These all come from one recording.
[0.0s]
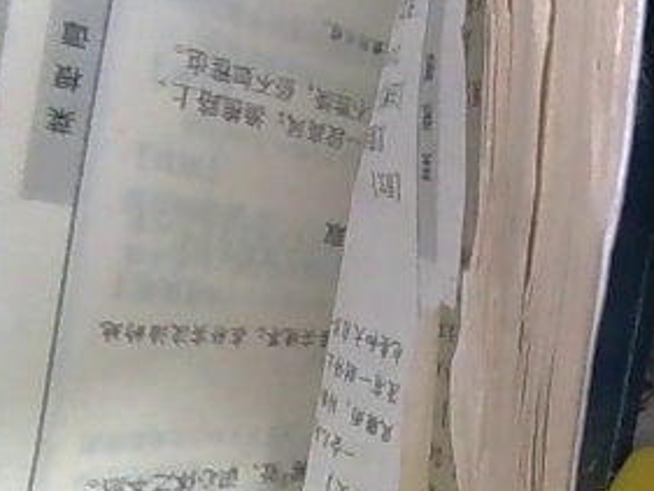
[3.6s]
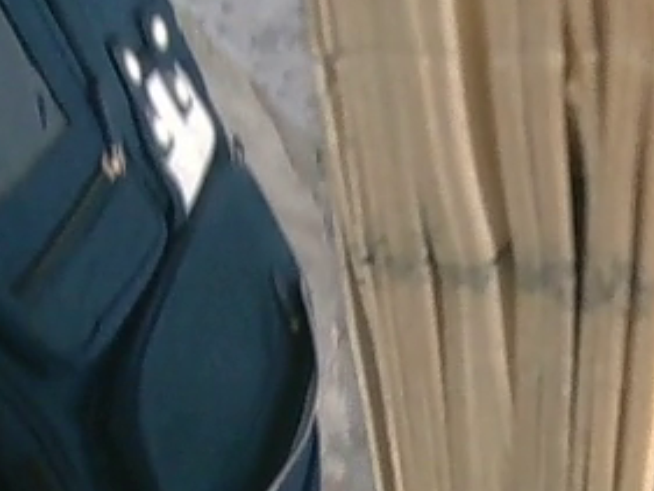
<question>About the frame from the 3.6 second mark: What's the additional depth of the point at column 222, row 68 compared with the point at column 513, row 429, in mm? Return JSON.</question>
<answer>{"estimate_mm": 747}</answer>
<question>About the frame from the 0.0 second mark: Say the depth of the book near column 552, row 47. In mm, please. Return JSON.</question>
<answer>{"estimate_mm": 66}</answer>
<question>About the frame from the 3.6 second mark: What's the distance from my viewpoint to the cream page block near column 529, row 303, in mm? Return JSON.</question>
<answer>{"estimate_mm": 50}</answer>
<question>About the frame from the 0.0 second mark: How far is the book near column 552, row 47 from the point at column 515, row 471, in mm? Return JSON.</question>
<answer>{"estimate_mm": 33}</answer>
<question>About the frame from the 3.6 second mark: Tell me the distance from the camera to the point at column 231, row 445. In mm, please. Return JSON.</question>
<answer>{"estimate_mm": 451}</answer>
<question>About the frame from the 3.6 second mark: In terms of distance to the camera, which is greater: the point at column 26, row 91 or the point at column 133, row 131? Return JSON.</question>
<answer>{"estimate": "point at column 133, row 131"}</answer>
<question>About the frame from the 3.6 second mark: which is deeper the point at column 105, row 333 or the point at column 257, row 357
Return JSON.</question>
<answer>{"estimate": "point at column 257, row 357"}</answer>
